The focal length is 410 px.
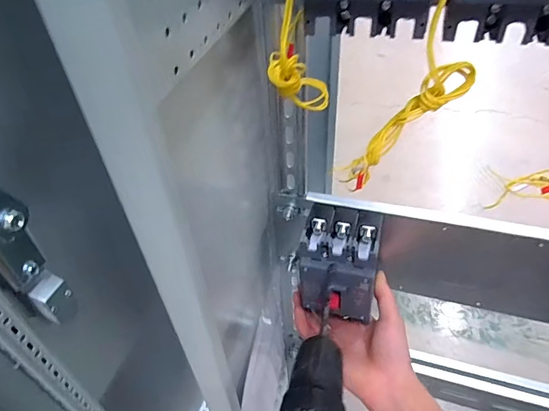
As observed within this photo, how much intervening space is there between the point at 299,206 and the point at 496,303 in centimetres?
24.9

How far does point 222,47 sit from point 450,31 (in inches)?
7.24

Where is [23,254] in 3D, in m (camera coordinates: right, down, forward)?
(-0.170, 0.033, 0.270)

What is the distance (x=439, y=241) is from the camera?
498 millimetres

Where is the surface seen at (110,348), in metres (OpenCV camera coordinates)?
(-0.184, 0.160, 0.453)

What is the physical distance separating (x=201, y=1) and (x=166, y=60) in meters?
0.051

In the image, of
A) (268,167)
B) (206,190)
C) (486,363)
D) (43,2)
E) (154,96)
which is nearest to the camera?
(43,2)

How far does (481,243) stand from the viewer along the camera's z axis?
0.509m

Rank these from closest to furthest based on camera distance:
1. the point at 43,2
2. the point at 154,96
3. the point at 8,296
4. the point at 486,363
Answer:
the point at 43,2, the point at 154,96, the point at 8,296, the point at 486,363

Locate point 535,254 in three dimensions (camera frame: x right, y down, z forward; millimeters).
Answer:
(309, 59, 509)

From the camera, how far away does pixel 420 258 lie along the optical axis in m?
0.503

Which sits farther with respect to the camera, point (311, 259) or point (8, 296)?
point (311, 259)

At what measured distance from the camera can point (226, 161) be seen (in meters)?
0.421

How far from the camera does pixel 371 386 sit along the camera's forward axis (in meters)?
0.419

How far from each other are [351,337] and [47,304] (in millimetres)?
318

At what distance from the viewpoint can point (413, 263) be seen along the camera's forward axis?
1.656ft

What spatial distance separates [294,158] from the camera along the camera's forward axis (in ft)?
1.394

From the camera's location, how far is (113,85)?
7.09 inches

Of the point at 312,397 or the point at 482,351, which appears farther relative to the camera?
the point at 482,351

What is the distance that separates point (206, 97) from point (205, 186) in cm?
9.0

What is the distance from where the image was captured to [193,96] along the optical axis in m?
0.350

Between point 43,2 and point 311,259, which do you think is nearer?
point 43,2

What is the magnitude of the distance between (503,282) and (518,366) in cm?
54.2
